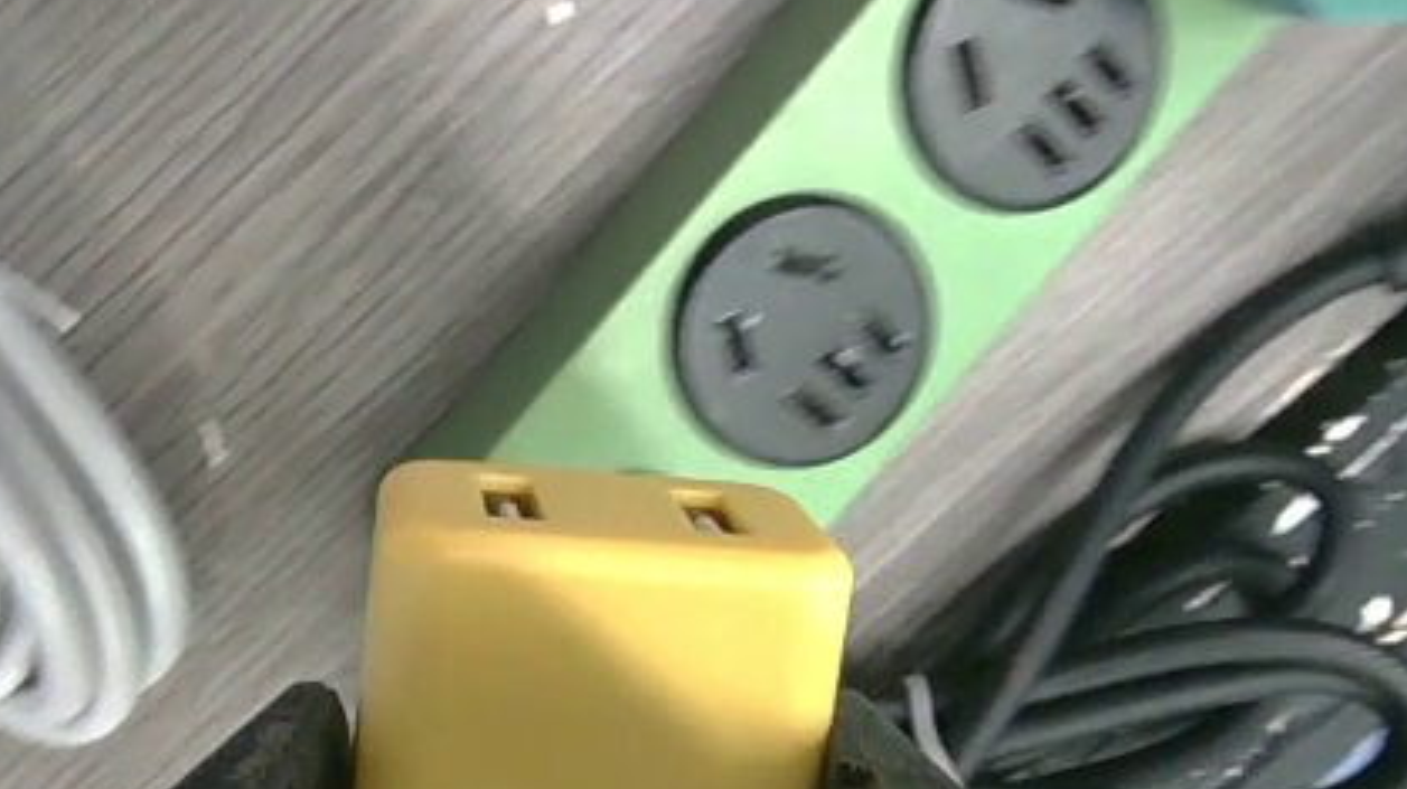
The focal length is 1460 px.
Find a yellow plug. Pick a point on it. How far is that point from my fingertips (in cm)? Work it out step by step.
Where the fingertips would meet: at (563, 721), depth ~ 14.9 cm
Yellow plug: at (602, 669), depth ~ 11.7 cm
Forward = object depth - fingertip depth = 11.7 - 14.9 = -3.2 cm
Right of the fingertips ~ 0.4 cm
Down from the fingertips ~ -0.8 cm
Distance = sqrt(forward**2 + right**2 + down**2) = sqrt((-3.2)**2 + 0.4**2 + (-0.8)**2) = 3.3 cm
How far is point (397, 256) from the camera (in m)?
0.208
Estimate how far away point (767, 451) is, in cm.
19.6
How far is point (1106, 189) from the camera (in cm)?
19.3
